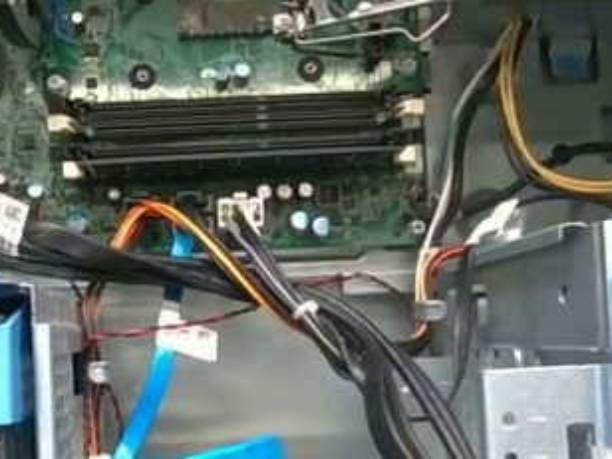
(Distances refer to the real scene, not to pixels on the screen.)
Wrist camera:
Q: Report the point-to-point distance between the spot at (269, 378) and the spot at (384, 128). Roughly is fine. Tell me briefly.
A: Best guess: 123 millimeters.
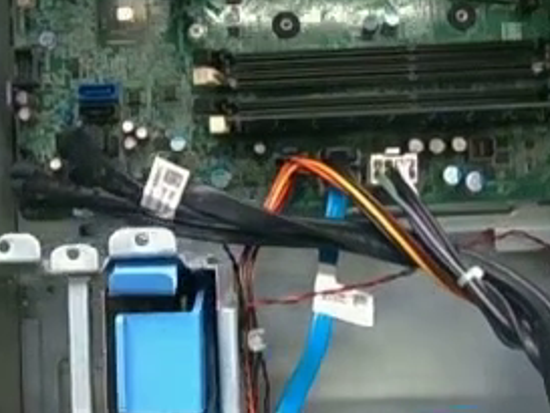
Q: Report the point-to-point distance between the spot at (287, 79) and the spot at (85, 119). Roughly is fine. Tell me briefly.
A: Best guess: 87 millimeters.
